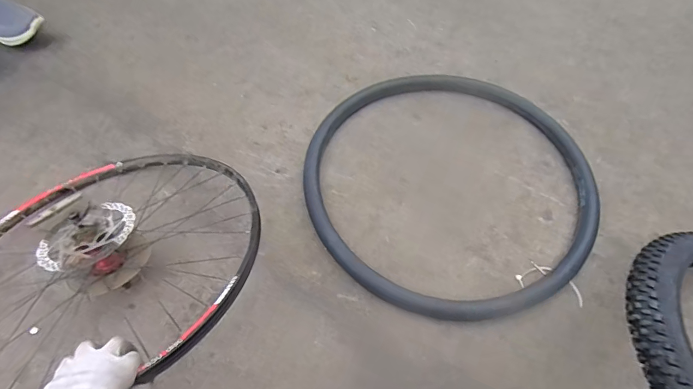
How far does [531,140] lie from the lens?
1.008 metres

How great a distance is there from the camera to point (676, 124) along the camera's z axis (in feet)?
3.482

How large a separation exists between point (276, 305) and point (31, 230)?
1.733 ft

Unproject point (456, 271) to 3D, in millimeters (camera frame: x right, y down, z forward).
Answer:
(226, 157, 835)

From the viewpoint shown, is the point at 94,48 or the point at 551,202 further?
the point at 94,48

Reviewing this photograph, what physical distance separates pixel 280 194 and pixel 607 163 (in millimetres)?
794

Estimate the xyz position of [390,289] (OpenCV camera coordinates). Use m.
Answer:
(0.088, 0.187, 0.805)

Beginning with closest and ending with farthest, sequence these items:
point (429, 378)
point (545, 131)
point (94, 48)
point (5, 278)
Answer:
1. point (429, 378)
2. point (5, 278)
3. point (545, 131)
4. point (94, 48)

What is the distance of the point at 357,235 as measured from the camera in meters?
0.868

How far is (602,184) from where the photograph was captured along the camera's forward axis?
0.959m

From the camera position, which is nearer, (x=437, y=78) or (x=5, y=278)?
(x=5, y=278)

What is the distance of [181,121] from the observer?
1053mm

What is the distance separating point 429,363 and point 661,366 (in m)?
0.342

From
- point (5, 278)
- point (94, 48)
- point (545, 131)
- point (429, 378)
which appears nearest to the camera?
point (429, 378)

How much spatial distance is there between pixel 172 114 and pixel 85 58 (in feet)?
1.073

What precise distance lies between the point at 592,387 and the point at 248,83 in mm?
1031

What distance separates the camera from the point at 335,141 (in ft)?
3.259

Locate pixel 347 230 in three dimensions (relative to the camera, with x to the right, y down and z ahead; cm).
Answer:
(0.2, 7.7, 86.9)

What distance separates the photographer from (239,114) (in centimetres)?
105.0

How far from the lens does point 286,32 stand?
47.29 inches

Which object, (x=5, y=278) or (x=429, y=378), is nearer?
(x=429, y=378)

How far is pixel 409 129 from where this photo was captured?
3.409ft

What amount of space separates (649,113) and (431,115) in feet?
1.921
